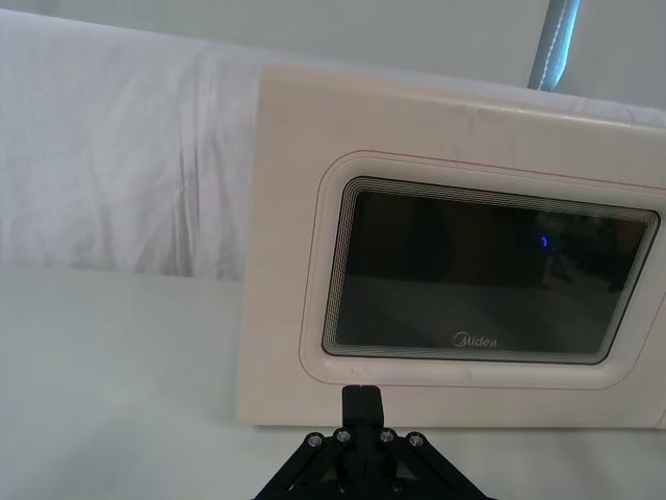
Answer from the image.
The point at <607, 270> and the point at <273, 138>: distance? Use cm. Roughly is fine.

25 cm

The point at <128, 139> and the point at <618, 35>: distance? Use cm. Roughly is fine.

93 cm

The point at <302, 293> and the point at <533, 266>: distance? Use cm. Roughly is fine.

16 cm

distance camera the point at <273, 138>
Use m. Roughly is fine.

0.22 m

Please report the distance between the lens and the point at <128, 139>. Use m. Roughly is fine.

0.55 m

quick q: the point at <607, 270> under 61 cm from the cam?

yep

